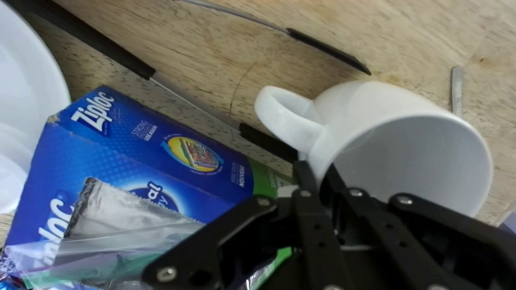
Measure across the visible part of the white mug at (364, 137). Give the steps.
Real size ~ 12.4 cm
Endpoints: (255, 110), (492, 169)
Size in pixels = sqrt((492 - 255)**2 + (169 - 110)**2) = 244 px
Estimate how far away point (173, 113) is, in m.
0.242
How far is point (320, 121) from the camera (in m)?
0.166
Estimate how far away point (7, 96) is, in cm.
21.5
